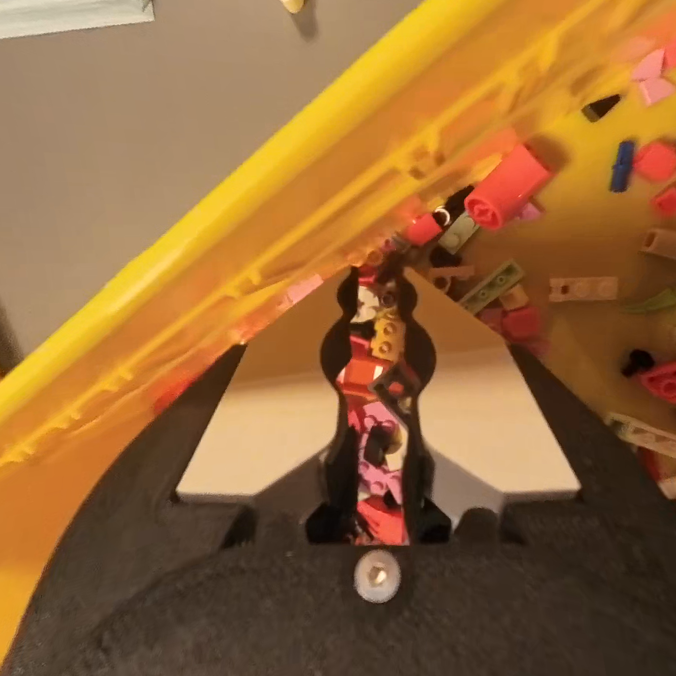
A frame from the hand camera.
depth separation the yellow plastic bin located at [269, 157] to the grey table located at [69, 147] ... 129 millimeters
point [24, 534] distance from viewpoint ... 161 millimeters
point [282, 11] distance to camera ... 136 millimeters
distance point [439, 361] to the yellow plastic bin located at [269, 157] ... 58 millimeters
